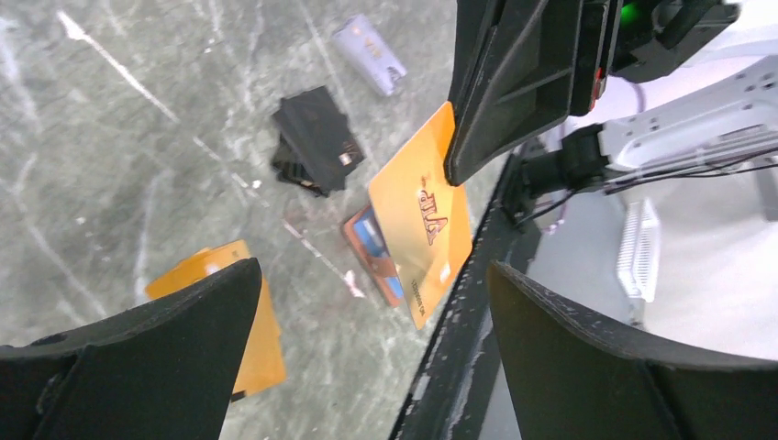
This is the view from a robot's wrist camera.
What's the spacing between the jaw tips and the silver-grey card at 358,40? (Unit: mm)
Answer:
372 mm.
